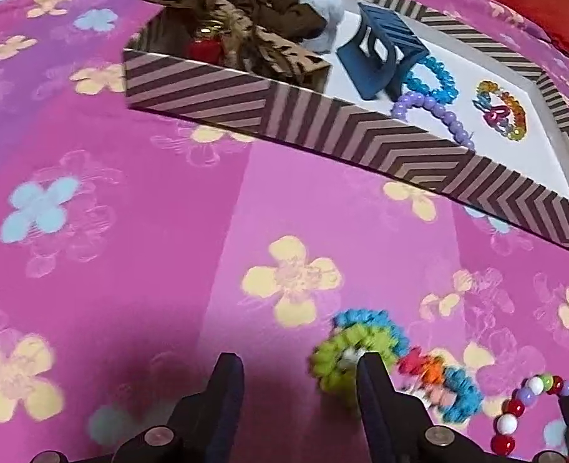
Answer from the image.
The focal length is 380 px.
| the surface at (480, 168) z-depth | 181 millimeters |
| the surface at (539, 277) z-depth | 193 millimeters |
| the surface at (512, 333) z-depth | 166 millimeters |
| the surface at (398, 122) z-depth | 172 millimeters |
| the surface at (301, 453) z-depth | 119 millimeters |
